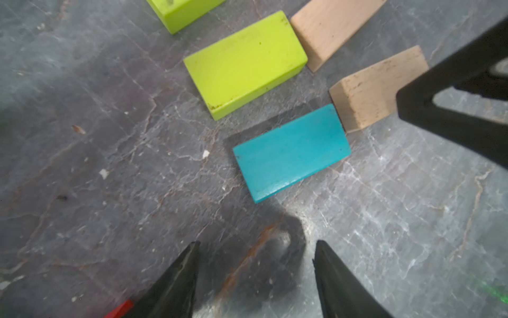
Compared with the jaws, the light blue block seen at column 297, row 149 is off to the right.
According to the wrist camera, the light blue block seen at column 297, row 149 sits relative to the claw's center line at 4.7 centimeters up.
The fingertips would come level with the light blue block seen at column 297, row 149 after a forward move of 2.4 centimeters.
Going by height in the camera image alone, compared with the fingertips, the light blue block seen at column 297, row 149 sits higher.
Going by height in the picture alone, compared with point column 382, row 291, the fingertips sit higher.
